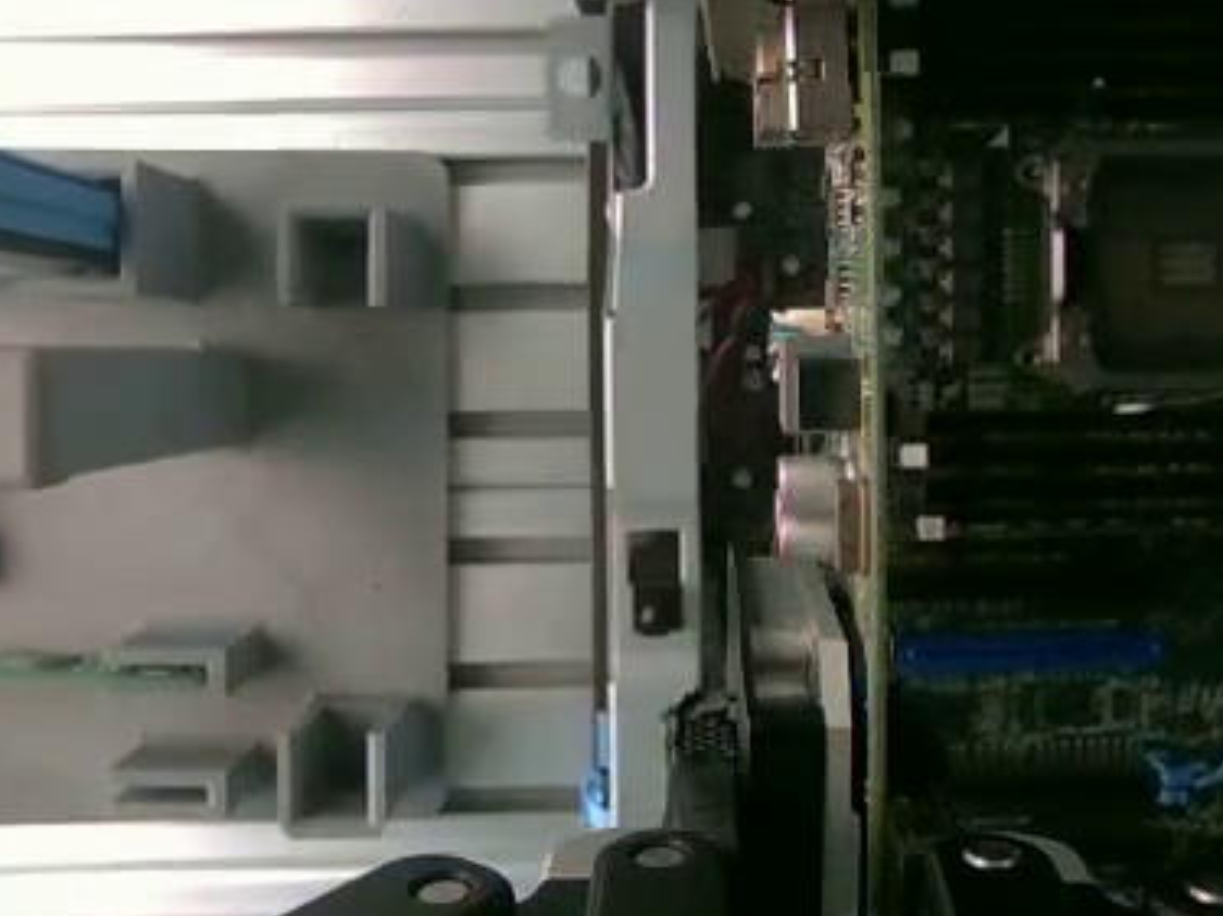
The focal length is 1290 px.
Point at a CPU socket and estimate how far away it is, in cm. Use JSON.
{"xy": [1178, 242], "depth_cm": 39.0}
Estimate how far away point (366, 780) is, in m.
0.38
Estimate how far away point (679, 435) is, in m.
0.24
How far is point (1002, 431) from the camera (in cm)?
38.8
